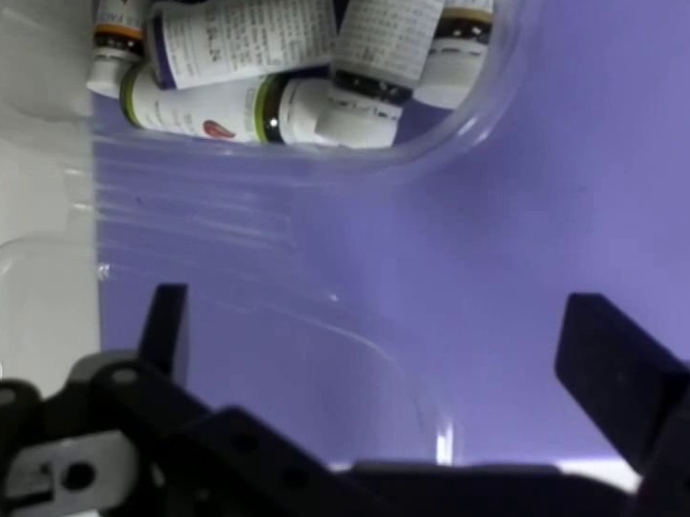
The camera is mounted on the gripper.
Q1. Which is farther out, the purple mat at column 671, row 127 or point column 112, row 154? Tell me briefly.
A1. Point column 112, row 154.

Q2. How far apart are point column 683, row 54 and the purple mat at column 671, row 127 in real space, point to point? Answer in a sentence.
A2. The distance is about 0.8 inches.

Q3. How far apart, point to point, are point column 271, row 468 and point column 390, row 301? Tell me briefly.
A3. Around 5.1 inches, point to point.

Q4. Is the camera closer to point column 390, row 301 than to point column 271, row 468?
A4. nope

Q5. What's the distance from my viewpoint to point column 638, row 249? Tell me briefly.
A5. About 7.5 inches from the camera.

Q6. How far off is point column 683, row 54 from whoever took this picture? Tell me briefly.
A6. Looks like 7.5 inches.

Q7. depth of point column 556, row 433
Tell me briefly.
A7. Estimated at 7.6 inches.

